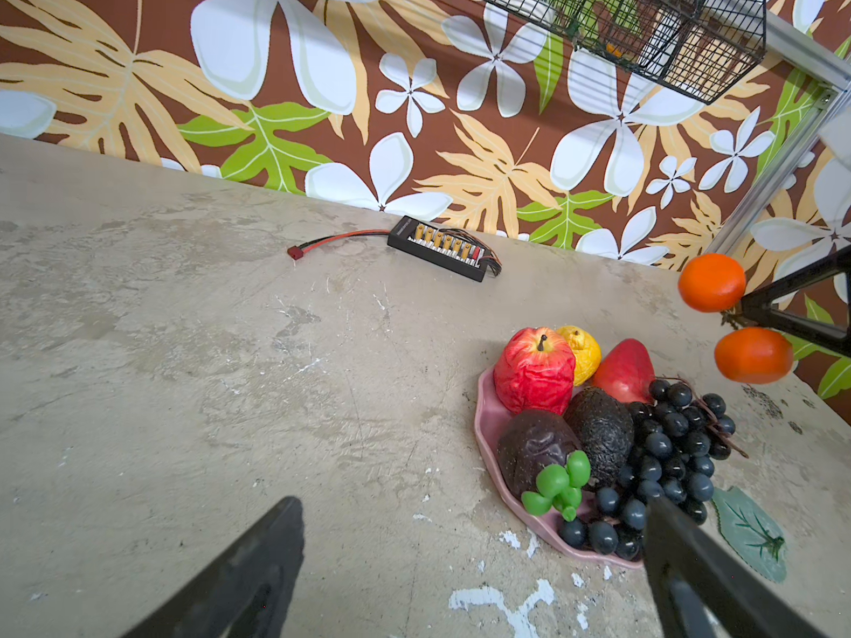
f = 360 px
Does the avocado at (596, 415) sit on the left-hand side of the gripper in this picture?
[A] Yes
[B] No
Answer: B
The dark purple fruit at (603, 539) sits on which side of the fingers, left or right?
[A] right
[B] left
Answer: A
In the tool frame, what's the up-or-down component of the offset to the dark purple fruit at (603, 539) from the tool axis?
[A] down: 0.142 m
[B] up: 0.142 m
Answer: A
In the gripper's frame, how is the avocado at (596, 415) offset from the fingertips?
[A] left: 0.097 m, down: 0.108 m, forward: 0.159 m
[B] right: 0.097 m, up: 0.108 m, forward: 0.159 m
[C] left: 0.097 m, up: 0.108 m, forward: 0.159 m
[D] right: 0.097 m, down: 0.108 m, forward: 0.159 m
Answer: D
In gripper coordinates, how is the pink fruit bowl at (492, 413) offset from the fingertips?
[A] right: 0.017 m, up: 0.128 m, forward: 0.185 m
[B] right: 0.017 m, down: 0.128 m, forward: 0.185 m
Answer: B
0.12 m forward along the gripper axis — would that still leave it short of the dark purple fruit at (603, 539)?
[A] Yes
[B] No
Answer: B
